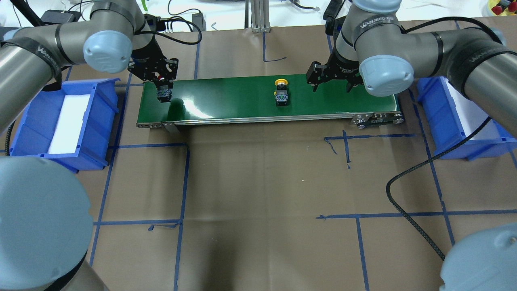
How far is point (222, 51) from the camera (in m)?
1.044
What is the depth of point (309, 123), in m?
0.901
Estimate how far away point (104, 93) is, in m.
0.877
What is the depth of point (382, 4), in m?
0.454
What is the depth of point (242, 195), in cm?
81.6
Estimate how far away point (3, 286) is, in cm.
22.4
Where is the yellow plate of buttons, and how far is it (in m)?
(499, 7), 1.126 m
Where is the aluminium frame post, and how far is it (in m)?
(260, 12), 0.986 m
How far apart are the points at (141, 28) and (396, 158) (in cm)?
76.0
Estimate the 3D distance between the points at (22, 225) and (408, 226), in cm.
81.0
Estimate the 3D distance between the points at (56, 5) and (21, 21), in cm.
16.5
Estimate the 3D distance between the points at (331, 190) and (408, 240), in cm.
23.3
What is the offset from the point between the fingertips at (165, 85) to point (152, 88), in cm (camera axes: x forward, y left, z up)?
7.1, 6.5, 0.6
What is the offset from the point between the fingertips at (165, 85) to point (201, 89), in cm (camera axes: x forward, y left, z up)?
6.4, -9.2, 0.1
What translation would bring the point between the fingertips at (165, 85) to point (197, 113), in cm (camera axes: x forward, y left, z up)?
2.7, -8.9, -7.8
